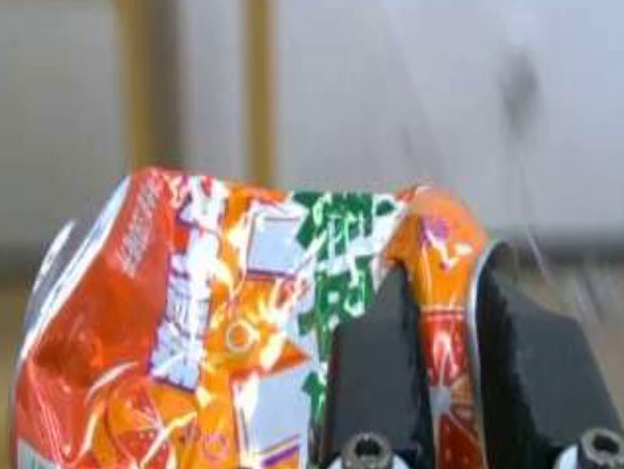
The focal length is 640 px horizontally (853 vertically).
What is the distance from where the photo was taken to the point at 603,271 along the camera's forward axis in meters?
1.26

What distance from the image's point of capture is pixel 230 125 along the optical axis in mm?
1220

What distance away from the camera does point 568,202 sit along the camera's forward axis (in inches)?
52.11

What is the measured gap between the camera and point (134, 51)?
1.923 ft

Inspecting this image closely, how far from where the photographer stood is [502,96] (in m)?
1.27

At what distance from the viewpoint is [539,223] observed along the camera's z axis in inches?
52.12

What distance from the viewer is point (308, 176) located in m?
1.27

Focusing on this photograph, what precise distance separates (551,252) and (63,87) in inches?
38.93

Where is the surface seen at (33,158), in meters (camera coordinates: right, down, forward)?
(-0.488, -0.098, 1.214)

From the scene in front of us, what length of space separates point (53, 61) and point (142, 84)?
676 millimetres

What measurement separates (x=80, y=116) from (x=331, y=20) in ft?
1.54

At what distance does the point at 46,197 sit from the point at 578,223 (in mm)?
1064

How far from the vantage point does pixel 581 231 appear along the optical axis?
1344 mm

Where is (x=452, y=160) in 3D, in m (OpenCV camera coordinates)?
(0.290, -0.112, 1.282)
